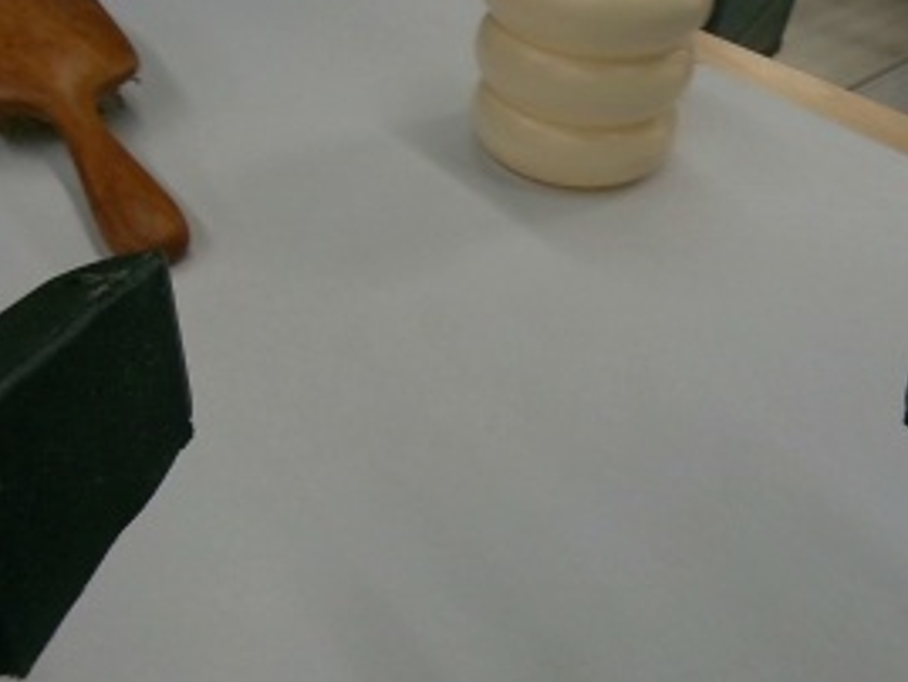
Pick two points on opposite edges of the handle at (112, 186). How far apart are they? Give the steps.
Actual span ≈ 2.3 cm
Edge pixels: (88, 198), (143, 171)
Span in pixels = √((143 − 88)² + (198 − 171)²) = 61 px
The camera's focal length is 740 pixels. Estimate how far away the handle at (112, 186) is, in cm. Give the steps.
Distance = focal length × actual span ÷ span in pixels = 740 × 2.3 ÷ 61 = 27.9 cm
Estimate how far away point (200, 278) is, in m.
0.28
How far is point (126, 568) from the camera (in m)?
0.20
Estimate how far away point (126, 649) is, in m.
0.18
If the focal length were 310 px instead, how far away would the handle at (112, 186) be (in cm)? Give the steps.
Distance = focal length × actual span ÷ span in pixels = 310 × 2.3 ÷ 61 = 11.7 cm
